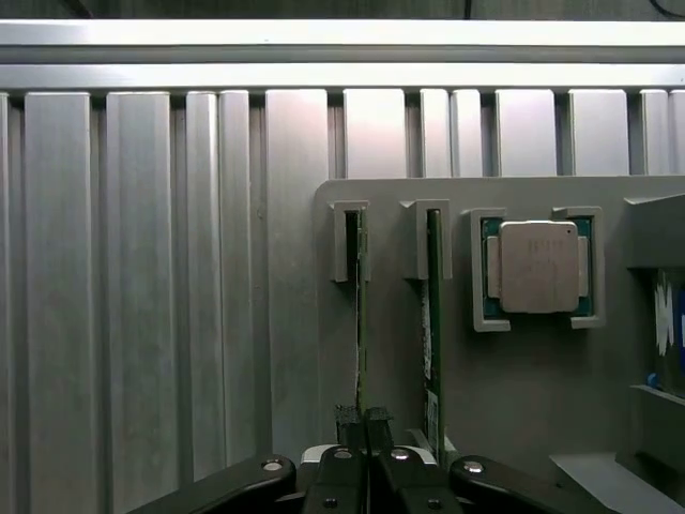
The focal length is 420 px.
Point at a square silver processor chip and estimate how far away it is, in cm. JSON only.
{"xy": [538, 251], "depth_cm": 19.5}
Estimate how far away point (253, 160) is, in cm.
21.3
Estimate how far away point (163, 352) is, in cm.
20.7
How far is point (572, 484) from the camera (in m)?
0.196
